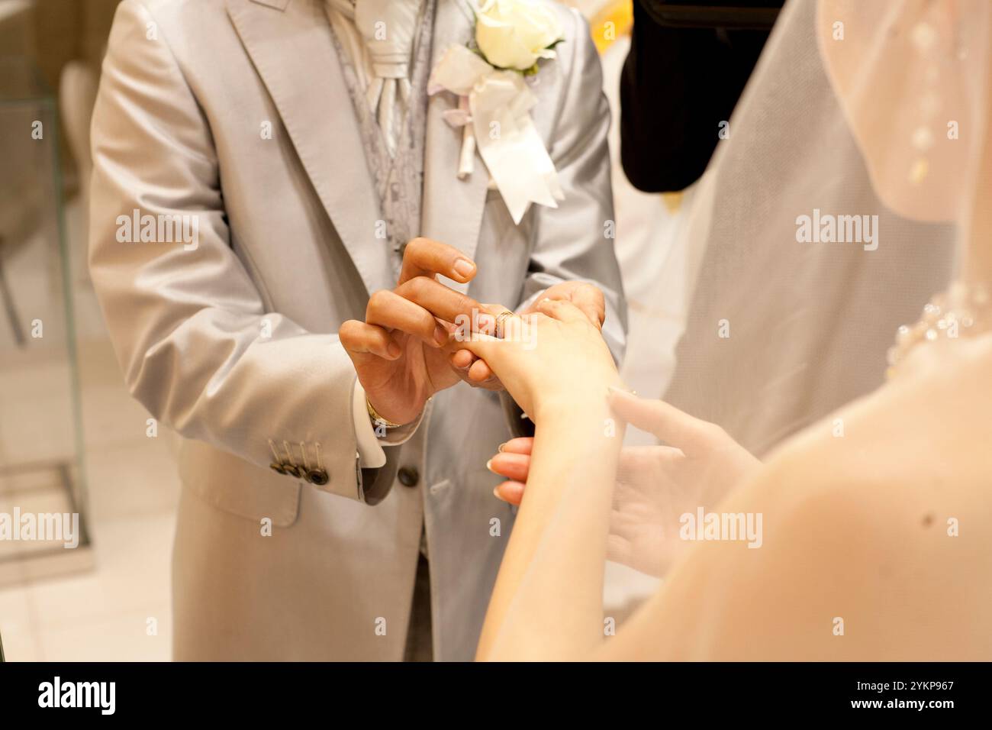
the white ribbon bow seen at (497, 129) distance from viewpoint ... 1.21 metres
depth reading for the white shirt cuff seen at (369, 434) ... 1.14 metres
dist the point at (393, 108) to the white ribbon bow seen at (497, 129) ... 0.08 metres
camera-to-point at (586, 188) distance ... 1.26 metres
the point at (141, 107) z distance from camera ... 1.14 metres
camera-to-point at (393, 108) distance ... 1.21 metres
d(the white shirt cuff seen at (369, 434), the point at (586, 188)) ... 0.29 metres
